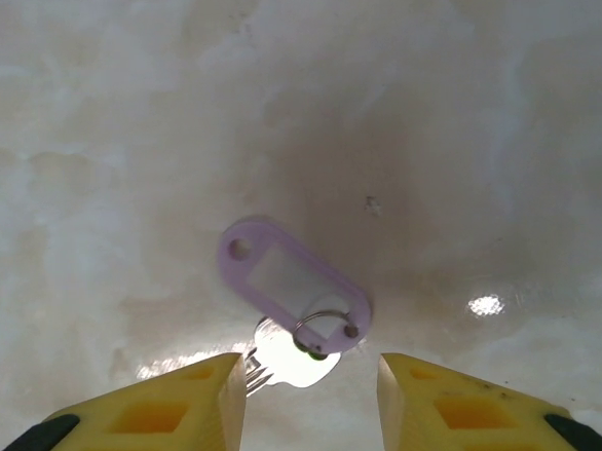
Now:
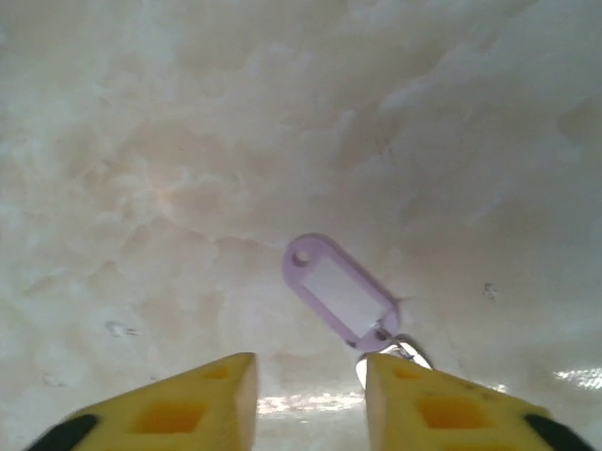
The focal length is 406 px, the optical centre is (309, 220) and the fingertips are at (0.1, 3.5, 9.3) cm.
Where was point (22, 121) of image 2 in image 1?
out of view
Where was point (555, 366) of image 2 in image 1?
[442, 289]
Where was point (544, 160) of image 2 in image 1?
[434, 40]
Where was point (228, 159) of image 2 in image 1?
[33, 42]
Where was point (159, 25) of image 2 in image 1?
out of view
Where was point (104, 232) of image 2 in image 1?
out of view
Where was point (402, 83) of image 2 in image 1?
out of view
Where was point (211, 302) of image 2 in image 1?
[31, 240]
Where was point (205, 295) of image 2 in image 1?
[23, 231]
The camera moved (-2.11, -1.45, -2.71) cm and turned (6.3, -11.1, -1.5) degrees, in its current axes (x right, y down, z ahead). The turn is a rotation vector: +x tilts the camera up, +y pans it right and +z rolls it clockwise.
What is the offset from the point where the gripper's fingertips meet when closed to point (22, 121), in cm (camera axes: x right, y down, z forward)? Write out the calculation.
In image 1: out of view, so can't triangulate
Depth ≈ 18.5 cm
Right of the camera ≈ -13.3 cm
Down from the camera ≈ -4.6 cm
Offset = (right, down, depth) - fingertips = (-13.3, -4.6, 18.5) - (0.1, 3.5, 9.3) = (-13.4, -8.1, 9.2) cm
Would closing now pinch that exact spot? no
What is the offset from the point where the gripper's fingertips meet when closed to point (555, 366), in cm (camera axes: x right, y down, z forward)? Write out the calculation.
In image 1: (442, 289)
Lens distortion: small, but the point shifts too little to triangulate reliably
Depth ≈ 12.8 cm
Right of the camera ≈ 7.9 cm
Down from the camera ≈ 4.7 cm
Offset = (right, down, depth) - fingertips = (7.9, 4.7, 12.8) - (0.1, 3.5, 9.3) = (7.8, 1.2, 3.5) cm
Would closing now pinch that exact spot? no
